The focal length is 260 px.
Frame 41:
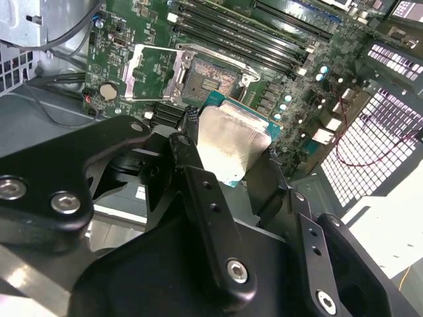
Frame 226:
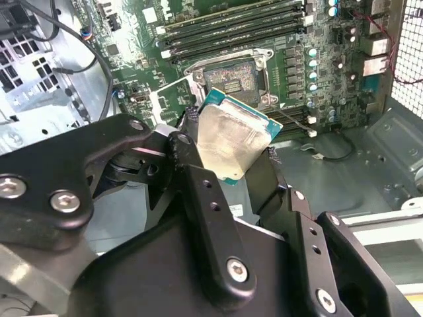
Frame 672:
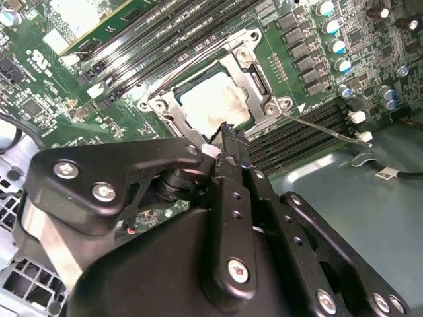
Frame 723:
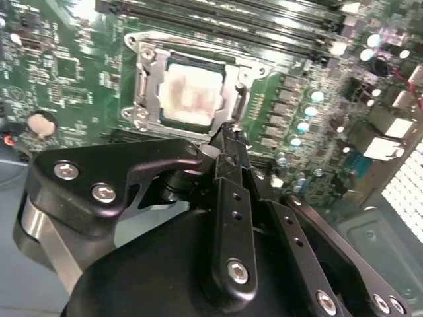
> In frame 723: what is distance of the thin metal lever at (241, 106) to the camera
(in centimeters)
20.2
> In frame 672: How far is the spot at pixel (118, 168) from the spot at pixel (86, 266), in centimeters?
2.9
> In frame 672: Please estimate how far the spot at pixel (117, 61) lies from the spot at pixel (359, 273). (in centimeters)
17.9
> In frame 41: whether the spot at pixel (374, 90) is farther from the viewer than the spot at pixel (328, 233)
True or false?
true
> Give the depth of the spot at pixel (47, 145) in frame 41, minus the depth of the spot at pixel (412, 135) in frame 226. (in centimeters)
-16.6
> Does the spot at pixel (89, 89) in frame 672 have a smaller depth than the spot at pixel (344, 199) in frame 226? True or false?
true
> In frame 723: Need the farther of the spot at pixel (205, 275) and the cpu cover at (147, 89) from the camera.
cpu cover at (147, 89)
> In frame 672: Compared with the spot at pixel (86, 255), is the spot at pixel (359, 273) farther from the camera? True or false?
true
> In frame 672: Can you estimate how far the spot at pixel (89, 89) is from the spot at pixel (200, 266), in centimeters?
15.2
